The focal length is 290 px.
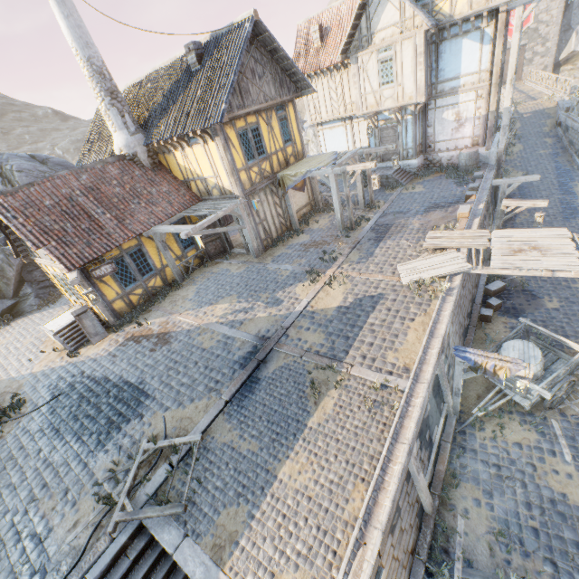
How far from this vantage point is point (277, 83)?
43.4 ft

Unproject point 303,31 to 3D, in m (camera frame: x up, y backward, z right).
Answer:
(17.70, -19.84, 0.96)

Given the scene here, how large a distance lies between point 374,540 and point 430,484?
3680mm

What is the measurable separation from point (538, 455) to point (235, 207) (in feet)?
42.4

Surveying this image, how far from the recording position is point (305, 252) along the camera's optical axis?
13.4 metres

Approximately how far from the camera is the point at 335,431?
6.15 metres

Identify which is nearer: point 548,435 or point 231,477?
point 231,477

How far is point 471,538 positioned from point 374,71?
66.9 feet

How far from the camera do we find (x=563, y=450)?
7.55 metres

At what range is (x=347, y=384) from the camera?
705cm

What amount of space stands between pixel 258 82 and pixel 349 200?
6.33 meters

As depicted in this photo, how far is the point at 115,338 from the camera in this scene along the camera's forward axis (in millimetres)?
11430

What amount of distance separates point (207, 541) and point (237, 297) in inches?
306

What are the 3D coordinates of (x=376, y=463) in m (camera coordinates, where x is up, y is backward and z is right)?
(-3.28, -5.45, 1.64)

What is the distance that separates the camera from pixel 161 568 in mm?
5395

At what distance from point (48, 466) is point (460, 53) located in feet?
76.3

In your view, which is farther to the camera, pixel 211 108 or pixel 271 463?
pixel 211 108

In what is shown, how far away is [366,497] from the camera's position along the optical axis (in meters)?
4.97

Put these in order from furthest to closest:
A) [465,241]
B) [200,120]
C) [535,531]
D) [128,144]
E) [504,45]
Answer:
[504,45]
[128,144]
[200,120]
[465,241]
[535,531]

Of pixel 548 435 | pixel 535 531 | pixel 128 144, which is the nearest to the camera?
pixel 535 531

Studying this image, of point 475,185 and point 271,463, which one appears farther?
point 475,185

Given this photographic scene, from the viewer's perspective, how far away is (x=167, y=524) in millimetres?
5496

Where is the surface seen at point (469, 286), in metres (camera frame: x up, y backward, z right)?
(0.12, -11.41, 7.12)
